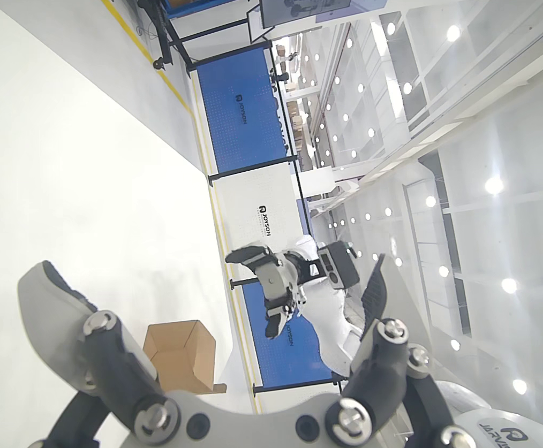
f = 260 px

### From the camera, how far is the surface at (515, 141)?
3.57 meters

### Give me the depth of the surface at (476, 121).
4.01 meters

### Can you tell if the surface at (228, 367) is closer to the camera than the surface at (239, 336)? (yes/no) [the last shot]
Yes

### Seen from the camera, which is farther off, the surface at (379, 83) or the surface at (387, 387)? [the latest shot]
The surface at (379, 83)

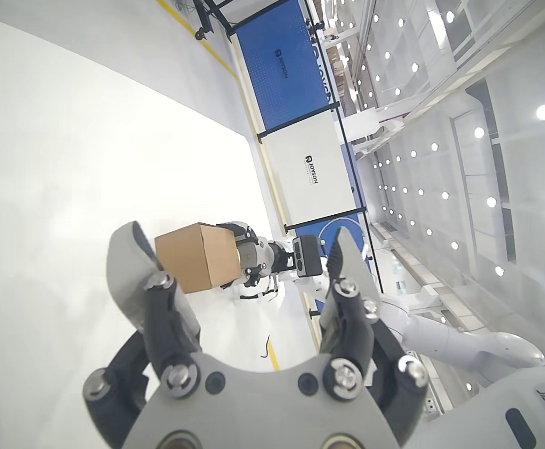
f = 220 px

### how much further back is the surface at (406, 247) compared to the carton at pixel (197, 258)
6.33 meters

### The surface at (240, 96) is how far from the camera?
2.88 meters

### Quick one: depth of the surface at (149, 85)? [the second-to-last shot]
2.08 meters

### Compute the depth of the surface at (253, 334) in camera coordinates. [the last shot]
0.50 meters

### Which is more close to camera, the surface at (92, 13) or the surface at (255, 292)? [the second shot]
The surface at (255, 292)

